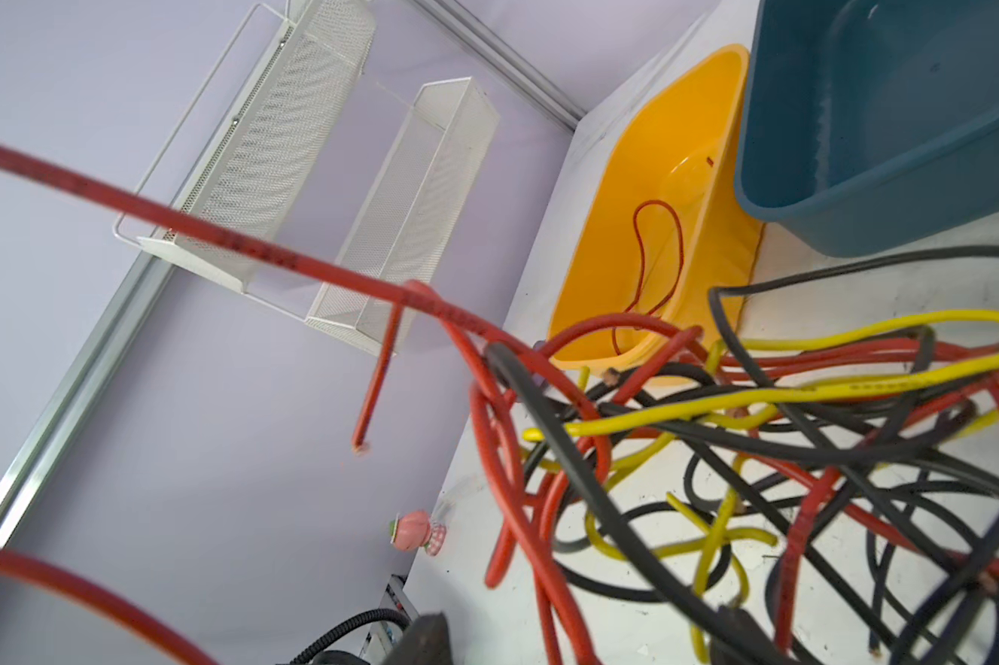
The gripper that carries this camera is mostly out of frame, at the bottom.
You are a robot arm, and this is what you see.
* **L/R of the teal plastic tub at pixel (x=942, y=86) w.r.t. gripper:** right
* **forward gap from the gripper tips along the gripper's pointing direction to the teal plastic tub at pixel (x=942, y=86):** 9.8 in
